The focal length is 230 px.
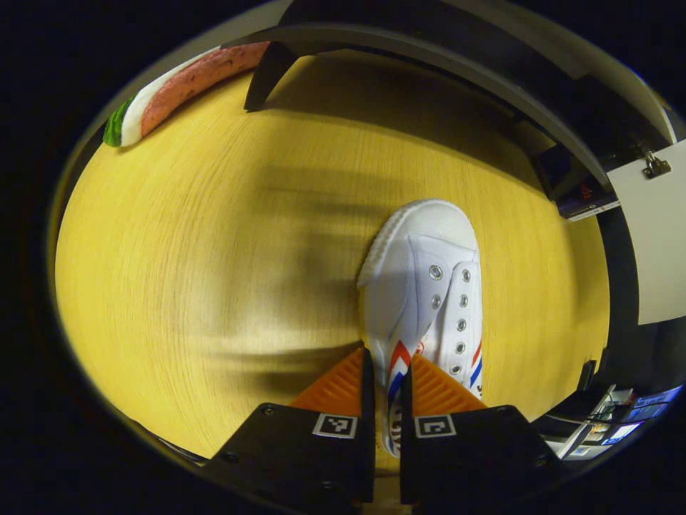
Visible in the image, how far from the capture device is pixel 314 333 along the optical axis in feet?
0.476

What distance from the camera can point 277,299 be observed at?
0.146 m

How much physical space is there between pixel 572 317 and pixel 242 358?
0.443 m

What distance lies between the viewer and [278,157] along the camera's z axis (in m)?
0.169

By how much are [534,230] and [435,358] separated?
24.7 centimetres

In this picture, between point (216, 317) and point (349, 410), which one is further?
point (216, 317)

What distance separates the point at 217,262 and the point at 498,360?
0.267 m

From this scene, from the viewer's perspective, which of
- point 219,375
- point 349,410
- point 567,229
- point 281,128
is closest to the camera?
point 349,410

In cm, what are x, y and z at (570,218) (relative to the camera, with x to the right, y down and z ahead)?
(41.3, -8.9, 25.9)

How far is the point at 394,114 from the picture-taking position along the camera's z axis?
0.212 m

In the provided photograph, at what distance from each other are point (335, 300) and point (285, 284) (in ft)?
0.118

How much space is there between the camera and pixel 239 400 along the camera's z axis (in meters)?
0.122

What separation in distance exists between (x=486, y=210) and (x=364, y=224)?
0.145 meters

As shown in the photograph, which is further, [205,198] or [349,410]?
[205,198]

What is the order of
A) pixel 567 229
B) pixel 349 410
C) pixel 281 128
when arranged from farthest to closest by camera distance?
1. pixel 567 229
2. pixel 281 128
3. pixel 349 410

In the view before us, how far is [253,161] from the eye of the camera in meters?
0.164

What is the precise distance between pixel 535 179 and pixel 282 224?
1.292 ft

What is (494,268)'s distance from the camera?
7.50 inches

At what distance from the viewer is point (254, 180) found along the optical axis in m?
0.161

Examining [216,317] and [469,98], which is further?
[469,98]

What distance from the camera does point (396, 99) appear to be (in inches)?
8.74

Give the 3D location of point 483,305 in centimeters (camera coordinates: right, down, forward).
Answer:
(12.8, 5.1, 17.8)

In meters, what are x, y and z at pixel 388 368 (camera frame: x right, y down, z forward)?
(0.023, 0.070, 0.111)
